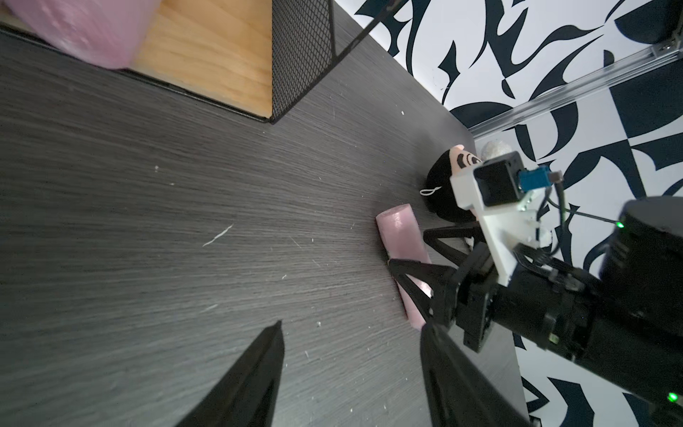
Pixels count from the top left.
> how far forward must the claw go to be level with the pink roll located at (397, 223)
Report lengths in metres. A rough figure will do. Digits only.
0.17
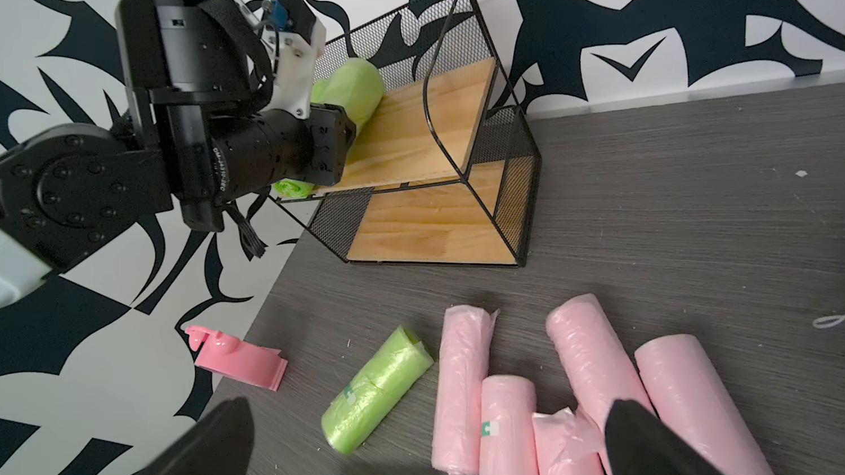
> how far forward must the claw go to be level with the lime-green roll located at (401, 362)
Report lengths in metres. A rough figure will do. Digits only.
0.23
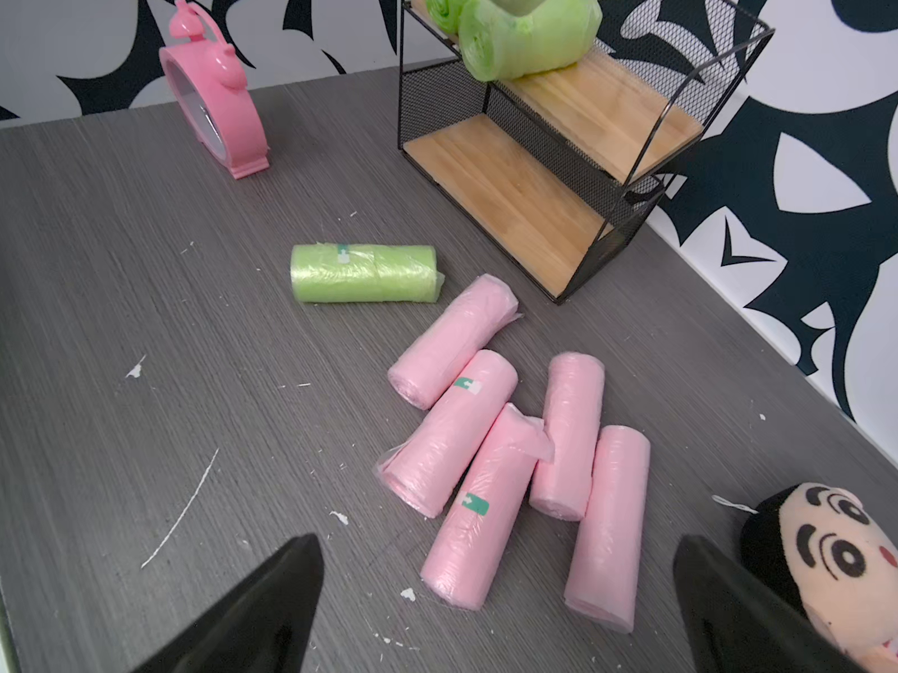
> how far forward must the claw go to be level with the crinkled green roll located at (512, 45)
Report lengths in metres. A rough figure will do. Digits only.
0.32
